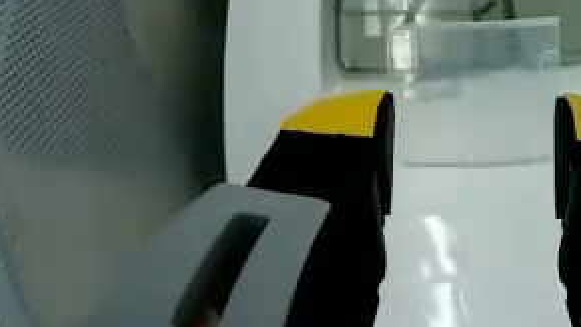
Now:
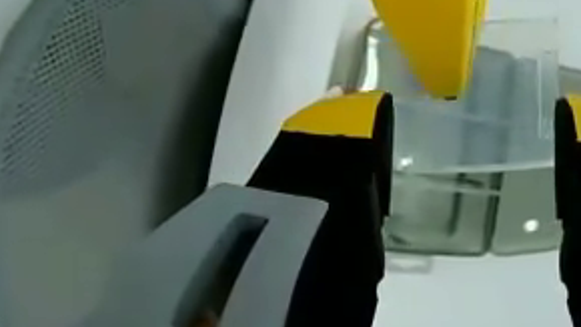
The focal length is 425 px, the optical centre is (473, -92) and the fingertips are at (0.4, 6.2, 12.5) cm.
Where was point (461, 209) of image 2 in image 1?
[483, 42]
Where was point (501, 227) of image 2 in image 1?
[526, 49]
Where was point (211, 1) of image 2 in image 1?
out of view
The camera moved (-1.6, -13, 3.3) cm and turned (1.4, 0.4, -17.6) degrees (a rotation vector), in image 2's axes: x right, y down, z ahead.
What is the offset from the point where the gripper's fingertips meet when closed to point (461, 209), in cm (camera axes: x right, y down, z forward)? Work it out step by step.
Match in image 1: (483, 42)
Lens distortion: too large to triangulate
Depth ≈ 26.8 cm
Right of the camera ≈ -0.9 cm
Down from the camera ≈ 23.2 cm
From the fingertips = (right, down, depth) - fingertips = (-0.9, 23.2, 26.8) - (0.4, 6.2, 12.5) = (-1.3, 17.0, 14.3) cm
Between the fingers? no
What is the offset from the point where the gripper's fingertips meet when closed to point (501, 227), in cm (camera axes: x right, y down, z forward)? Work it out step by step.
Match in image 1: (526, 49)
Lens distortion: too large to triangulate
Depth ≈ 25.3 cm
Right of the camera ≈ 2.1 cm
Down from the camera ≈ 24.0 cm
From the fingertips = (right, down, depth) - fingertips = (2.1, 24.0, 25.3) - (0.4, 6.2, 12.5) = (1.7, 17.8, 12.8) cm
Between the fingers? no
